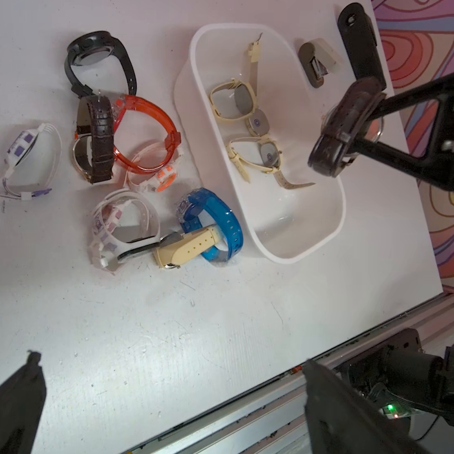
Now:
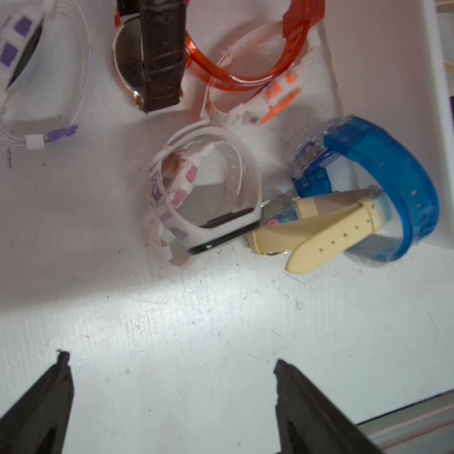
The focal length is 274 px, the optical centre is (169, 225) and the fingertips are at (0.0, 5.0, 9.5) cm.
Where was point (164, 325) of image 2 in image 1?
[102, 319]
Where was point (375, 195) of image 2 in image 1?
[214, 225]
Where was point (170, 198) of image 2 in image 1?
[106, 227]
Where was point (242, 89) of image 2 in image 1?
[145, 173]
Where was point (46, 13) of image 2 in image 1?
[39, 132]
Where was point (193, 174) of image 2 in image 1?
[119, 214]
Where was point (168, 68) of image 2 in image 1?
[105, 161]
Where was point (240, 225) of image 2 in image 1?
[147, 243]
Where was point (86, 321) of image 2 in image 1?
[47, 315]
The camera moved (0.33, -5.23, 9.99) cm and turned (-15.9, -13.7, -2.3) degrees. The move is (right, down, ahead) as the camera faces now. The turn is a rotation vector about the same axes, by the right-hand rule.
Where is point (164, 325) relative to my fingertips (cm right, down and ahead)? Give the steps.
In image 1: (102, 319)
Lens distortion: small
Without the rotation = (102, 319) rotated by (15.9, 13.7, 2.3) degrees = (169, 237)
Shift in y = 237 - 325 = -88 px
Pixels from centre = 237 - 225 = 12 px
Depth = (focal length * move down - pixels from centre * move ahead) / shift = (274 * (-5.23) - 12 * 9.99) / (-88) = (-1433.02 - 119.88) / (-88) = -1552.9 / (-88) = 17.6 cm
Right of the camera ~ -0.4 cm
Down from the camera ~ 6.0 cm
From the fingertips = (right, down, depth) - fingertips = (-0.4, 6.0, 17.6) - (0.0, 5.0, 9.5) = (-0.4, 1.0, 8.1) cm
Between the fingers? no
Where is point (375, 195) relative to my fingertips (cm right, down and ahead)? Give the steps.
In image 1: (214, 225)
Lens distortion: small
Without the rotation = (214, 225) rotated by (15.9, 13.7, 2.3) degrees = (291, 147)
Shift in x = 291 - 375 = -84 px
Pixels from centre = 291 - 169 = 122 px
Depth = (focal length * move right - pixels from centre * move ahead) / shift = (274 * 0.33 - 122 * 9.99) / (-84) = (90.42 - 1218.78) / (-84) = -1128.36 / (-84) = 13.4 cm
Right of the camera = (x - centre x) * depth / focal length = (375 - 169) * 13.4 / 274 = 10.1 cm
Down from the camera = (y - centre y) * depth / focal length = (195 - 225) * 13.4 / 274 = -1.5 cm
From the fingertips = (right, down, depth) - fingertips = (10.1, -1.5, 13.4) - (0.0, 5.0, 9.5) = (10.1, -6.5, 3.9) cm
Between the fingers? no
